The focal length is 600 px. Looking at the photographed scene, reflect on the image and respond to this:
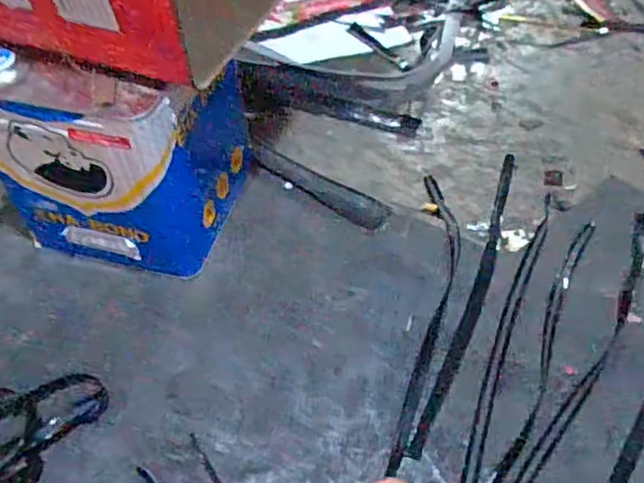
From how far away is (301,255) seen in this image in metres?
0.760

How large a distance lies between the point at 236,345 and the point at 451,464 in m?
0.271

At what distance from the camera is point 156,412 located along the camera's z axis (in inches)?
24.94

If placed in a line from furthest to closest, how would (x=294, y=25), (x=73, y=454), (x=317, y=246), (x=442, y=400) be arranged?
(x=294, y=25) → (x=317, y=246) → (x=442, y=400) → (x=73, y=454)

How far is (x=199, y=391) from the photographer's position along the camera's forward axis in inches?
25.78

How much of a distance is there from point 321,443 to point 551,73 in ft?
2.532

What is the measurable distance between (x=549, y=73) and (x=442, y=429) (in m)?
0.695

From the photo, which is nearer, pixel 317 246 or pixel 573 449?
pixel 573 449

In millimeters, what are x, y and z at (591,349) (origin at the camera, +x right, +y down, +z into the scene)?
(309, 124, 683)

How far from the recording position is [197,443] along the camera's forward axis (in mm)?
613

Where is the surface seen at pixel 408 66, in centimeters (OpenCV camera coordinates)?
(15.1, -30.6, 104.2)

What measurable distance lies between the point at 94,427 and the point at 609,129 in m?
0.847

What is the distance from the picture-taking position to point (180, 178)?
28.96 inches

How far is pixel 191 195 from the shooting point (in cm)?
74.3

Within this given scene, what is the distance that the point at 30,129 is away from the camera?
60.0 cm

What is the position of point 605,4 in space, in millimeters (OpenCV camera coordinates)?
(551, -462, 1157)

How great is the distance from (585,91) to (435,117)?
0.890 ft

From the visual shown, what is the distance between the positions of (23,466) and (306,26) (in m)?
0.833

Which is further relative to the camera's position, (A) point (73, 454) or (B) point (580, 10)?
(B) point (580, 10)

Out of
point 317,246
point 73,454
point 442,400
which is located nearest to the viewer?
point 73,454

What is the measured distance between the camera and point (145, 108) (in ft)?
1.833

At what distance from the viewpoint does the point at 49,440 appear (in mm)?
603

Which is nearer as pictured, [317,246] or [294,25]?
[317,246]
